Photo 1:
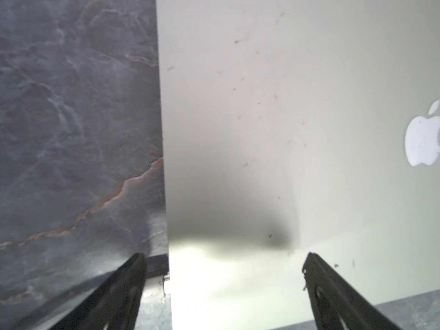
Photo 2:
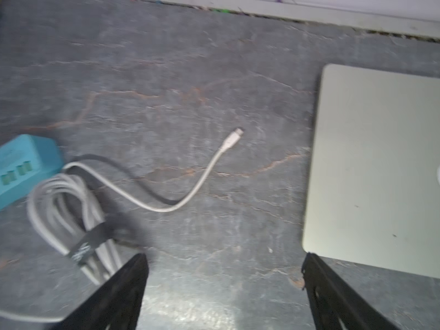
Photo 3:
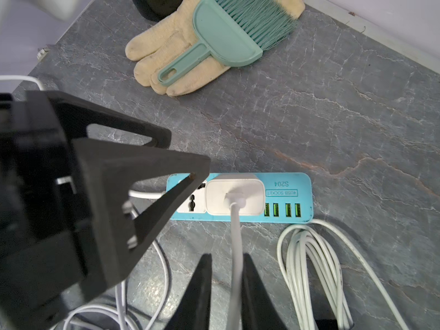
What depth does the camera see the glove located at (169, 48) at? 26.5 cm
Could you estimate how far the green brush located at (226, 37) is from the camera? 24.7 cm
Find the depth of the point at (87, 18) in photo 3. 31.2 cm
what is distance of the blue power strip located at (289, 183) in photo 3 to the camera 18.9 cm
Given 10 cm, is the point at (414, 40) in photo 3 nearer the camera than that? No
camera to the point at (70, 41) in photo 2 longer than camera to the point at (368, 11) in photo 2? Yes
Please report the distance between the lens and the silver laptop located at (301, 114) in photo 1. 9.7 cm
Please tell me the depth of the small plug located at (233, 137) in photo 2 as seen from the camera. 22.9 cm
